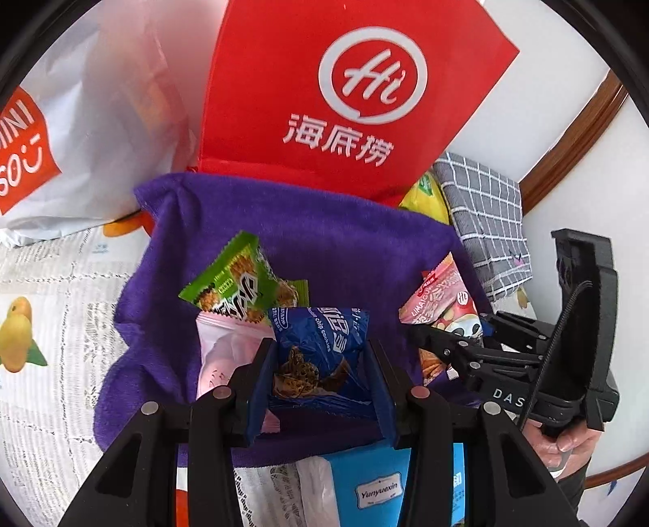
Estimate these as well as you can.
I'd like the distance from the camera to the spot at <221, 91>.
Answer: 4.9in
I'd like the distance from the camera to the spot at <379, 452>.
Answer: 4.1in
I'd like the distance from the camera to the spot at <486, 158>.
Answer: 14.4in
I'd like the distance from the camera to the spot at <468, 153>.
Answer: 13.9in
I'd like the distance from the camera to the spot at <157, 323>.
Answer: 4.6in
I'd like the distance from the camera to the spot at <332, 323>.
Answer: 4.6in
